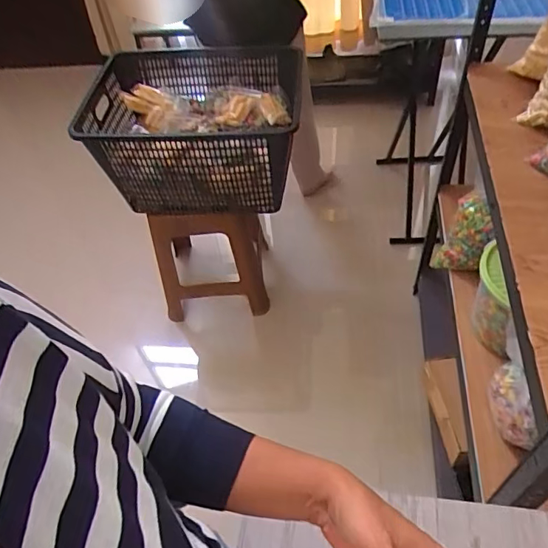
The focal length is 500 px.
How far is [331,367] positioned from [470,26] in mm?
1495

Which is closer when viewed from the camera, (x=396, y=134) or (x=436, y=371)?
(x=436, y=371)

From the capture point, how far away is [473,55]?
1122 millimetres

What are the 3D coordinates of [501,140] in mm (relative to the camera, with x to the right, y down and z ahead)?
(442, -258, 959)

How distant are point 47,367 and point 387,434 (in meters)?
2.023

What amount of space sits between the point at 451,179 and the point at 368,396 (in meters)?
1.136

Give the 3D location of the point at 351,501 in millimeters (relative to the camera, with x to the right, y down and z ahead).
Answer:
(61, 180, 392)

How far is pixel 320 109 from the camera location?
94.94 inches

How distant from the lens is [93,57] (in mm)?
2410

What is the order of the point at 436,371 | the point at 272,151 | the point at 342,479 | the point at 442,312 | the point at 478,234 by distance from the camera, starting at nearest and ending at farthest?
the point at 342,479, the point at 478,234, the point at 272,151, the point at 436,371, the point at 442,312

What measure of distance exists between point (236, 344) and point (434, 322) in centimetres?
71.2

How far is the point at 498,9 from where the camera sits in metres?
1.250

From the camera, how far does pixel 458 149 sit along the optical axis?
4.295ft

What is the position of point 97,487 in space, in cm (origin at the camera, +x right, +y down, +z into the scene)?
(-9.1, 11.1, 25.7)

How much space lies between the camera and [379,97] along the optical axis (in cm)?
223.2

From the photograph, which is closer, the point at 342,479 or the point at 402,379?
the point at 342,479

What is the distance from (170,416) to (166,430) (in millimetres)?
13

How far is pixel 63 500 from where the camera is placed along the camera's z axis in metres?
0.236

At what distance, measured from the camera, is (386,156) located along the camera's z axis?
2160 millimetres

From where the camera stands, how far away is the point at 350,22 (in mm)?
2354

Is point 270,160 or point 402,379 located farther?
point 402,379

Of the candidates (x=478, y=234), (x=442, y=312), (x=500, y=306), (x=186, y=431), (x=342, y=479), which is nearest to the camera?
(x=342, y=479)

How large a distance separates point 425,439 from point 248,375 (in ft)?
2.567
